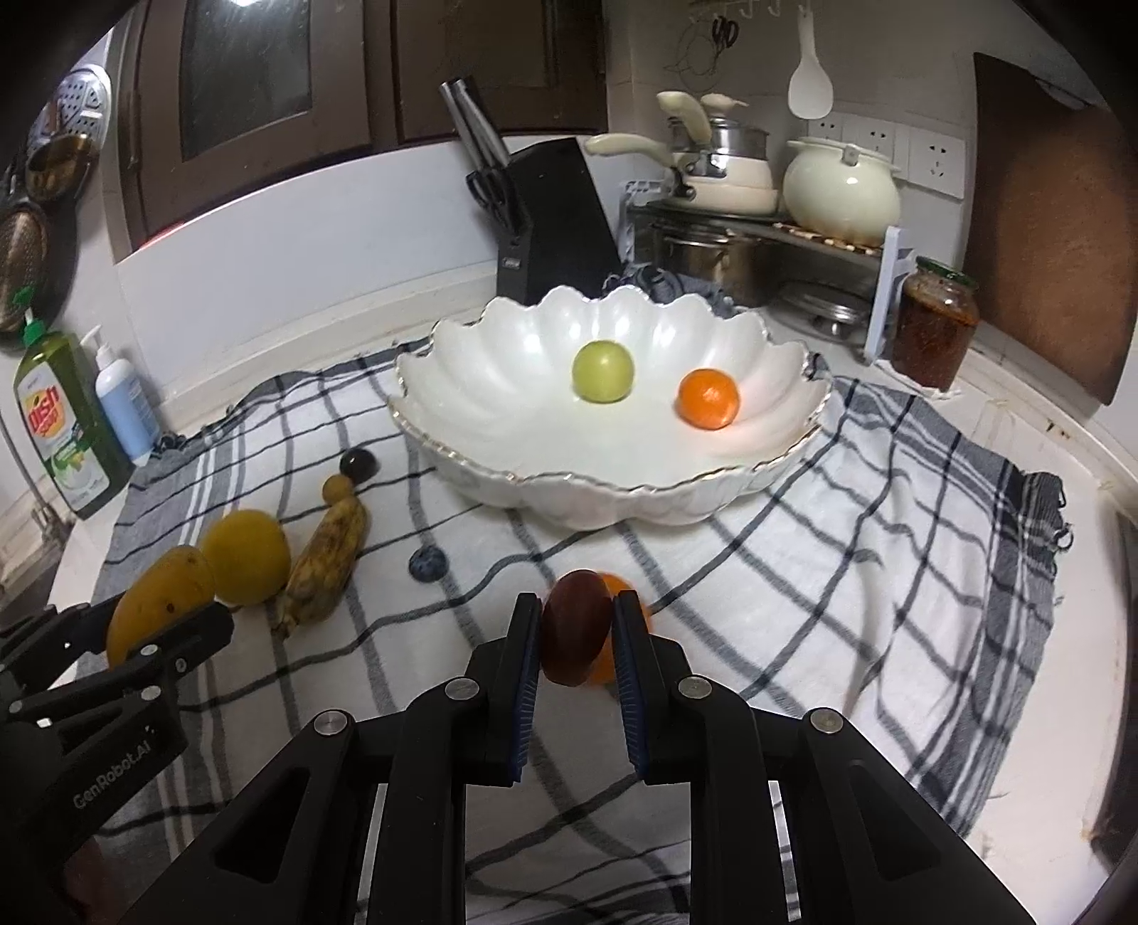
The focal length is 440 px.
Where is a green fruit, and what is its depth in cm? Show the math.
Location: (602, 364)
Endpoints: (602, 340), (602, 403)
Span in pixels = 403 − 340 = 63 px
Physical span ≈ 4.8 cm
Distance = focal length × physical span ÷ span in pixels = 440 × 4.8 ÷ 63 = 33.5 cm
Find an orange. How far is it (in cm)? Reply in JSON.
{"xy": [709, 393], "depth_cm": 28.7}
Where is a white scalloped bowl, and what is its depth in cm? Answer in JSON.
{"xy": [491, 409], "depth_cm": 33.0}
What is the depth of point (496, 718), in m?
0.069
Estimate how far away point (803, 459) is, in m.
0.287
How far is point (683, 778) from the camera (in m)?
0.061
